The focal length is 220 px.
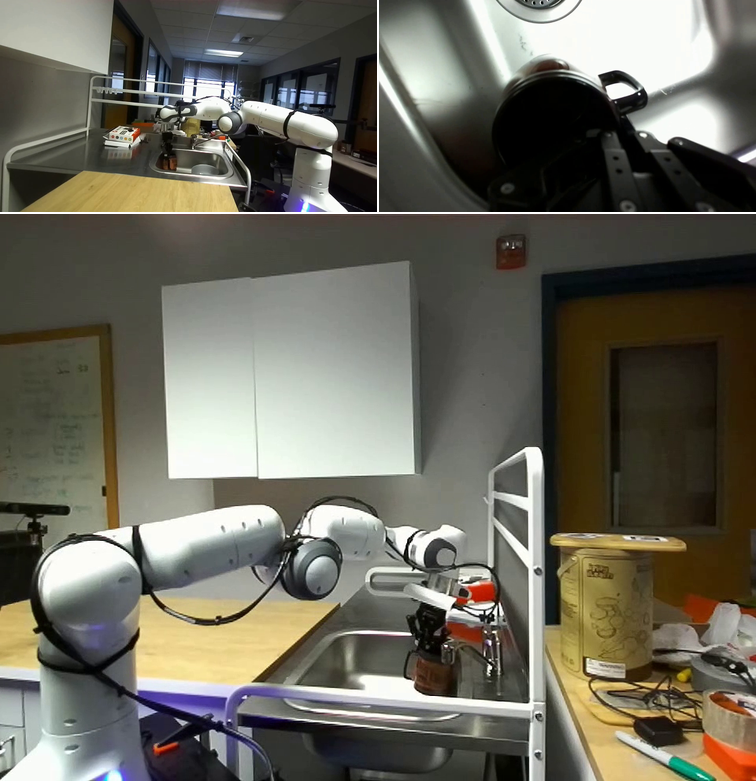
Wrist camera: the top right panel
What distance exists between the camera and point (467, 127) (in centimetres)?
25.0

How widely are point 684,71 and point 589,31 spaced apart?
14.5 centimetres

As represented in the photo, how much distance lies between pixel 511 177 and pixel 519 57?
18.3 centimetres

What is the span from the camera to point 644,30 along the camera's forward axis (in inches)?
10.98

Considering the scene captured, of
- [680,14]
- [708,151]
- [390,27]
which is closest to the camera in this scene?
[708,151]

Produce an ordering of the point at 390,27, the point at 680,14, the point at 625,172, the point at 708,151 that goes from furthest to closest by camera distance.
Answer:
the point at 680,14
the point at 390,27
the point at 708,151
the point at 625,172

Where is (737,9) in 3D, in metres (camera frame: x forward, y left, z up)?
(0.269, -0.209, 0.120)

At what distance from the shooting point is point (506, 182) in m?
0.090

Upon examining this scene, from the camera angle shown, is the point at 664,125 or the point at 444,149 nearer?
the point at 444,149

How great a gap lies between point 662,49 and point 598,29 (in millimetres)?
92

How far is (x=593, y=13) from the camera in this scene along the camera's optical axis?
0.861ft

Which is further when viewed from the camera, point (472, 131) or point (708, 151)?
point (472, 131)

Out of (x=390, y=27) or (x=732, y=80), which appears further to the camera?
(x=732, y=80)

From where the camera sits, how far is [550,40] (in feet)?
0.839

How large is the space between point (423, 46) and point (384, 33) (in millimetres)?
36

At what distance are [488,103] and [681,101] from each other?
0.253 metres

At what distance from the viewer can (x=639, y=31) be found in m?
0.278

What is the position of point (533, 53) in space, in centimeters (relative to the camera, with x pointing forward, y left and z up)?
(25.3, 4.2, 6.3)

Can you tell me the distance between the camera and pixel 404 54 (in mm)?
227

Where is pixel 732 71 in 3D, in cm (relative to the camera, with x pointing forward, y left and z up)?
(29.3, -22.2, 4.8)

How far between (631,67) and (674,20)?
85 millimetres

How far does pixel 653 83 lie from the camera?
0.291 m

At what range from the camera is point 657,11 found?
0.915ft
